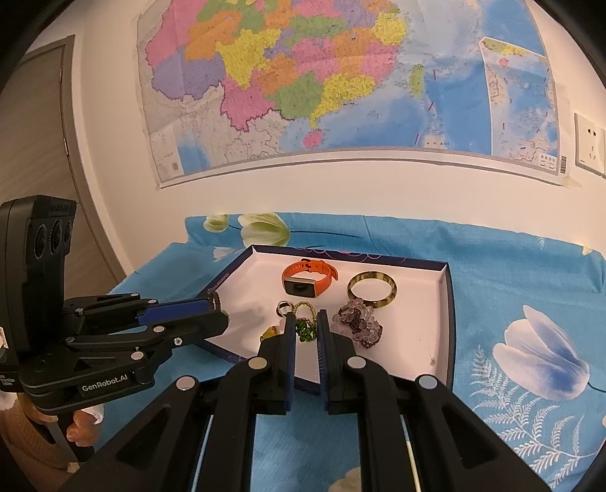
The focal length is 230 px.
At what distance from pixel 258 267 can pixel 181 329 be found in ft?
0.80

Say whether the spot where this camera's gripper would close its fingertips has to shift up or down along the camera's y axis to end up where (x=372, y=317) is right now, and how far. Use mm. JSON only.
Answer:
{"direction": "down", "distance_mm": 24}

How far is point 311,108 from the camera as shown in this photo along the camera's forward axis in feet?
1.00

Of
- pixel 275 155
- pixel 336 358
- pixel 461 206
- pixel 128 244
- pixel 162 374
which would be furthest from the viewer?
pixel 128 244

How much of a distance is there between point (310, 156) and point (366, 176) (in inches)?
3.80

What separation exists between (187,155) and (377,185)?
43.2 centimetres

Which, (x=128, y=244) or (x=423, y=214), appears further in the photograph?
(x=128, y=244)

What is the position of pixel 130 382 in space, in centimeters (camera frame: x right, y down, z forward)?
(-8.0, 5.6, 7.4)

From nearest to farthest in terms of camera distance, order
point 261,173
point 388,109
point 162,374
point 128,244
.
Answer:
point 162,374 < point 388,109 < point 261,173 < point 128,244

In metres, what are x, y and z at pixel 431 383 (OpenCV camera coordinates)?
(0.043, 0.041, 0.062)

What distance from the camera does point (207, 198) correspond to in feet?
1.66

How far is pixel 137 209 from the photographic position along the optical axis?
0.71 meters

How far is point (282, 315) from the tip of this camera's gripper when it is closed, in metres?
0.14

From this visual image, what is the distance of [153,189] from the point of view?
0.59 metres

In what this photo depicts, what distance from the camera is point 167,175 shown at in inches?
20.85

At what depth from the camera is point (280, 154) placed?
0.37 metres

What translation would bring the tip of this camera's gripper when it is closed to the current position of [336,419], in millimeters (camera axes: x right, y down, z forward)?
(26, 93, 29)

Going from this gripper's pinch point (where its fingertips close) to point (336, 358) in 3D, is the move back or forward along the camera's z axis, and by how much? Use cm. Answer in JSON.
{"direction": "back", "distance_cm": 4.6}

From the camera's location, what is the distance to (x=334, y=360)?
3.23 inches

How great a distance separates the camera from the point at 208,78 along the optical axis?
32.6cm

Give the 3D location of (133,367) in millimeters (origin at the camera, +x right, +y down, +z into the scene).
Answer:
(-79, 49, 77)

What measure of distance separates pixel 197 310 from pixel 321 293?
170mm

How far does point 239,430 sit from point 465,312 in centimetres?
26.3

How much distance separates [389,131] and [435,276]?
21.0 cm

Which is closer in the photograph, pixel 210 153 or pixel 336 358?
pixel 336 358

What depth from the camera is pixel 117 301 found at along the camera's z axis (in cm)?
13.8

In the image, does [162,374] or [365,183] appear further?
[365,183]
